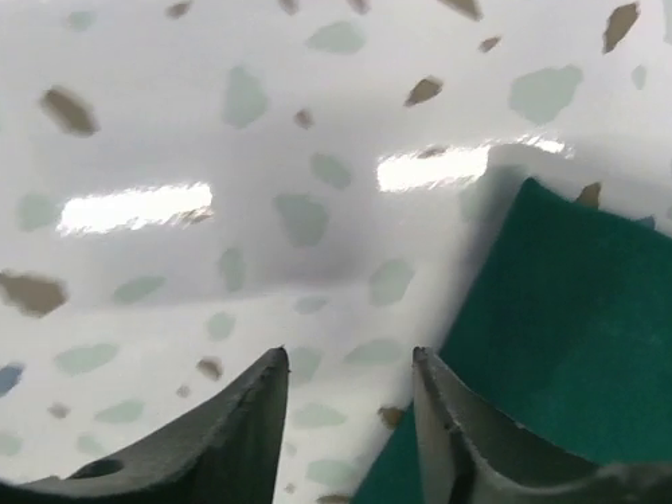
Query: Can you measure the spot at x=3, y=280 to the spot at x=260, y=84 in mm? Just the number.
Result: 96
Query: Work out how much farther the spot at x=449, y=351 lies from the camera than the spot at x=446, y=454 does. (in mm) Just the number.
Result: 103
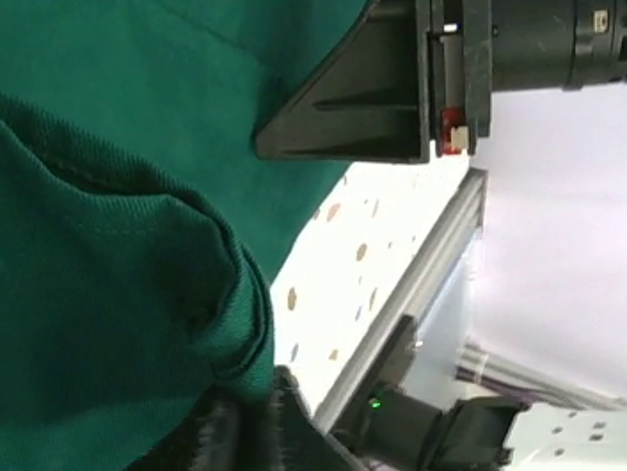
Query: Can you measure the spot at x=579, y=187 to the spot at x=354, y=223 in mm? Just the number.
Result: 326
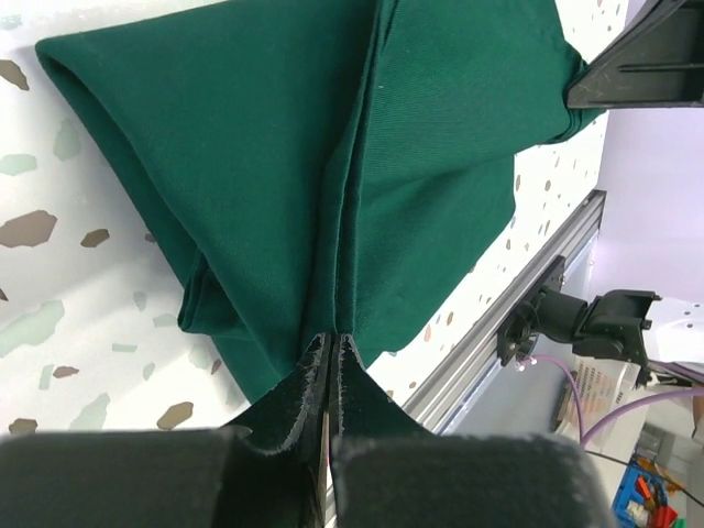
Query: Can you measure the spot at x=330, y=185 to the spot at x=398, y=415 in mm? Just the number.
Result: 109
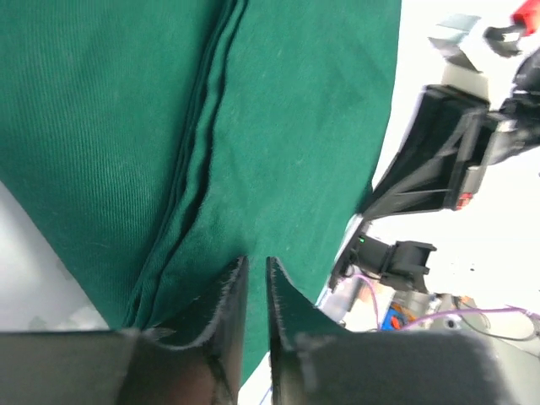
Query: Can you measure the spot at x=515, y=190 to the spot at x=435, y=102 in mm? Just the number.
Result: 596
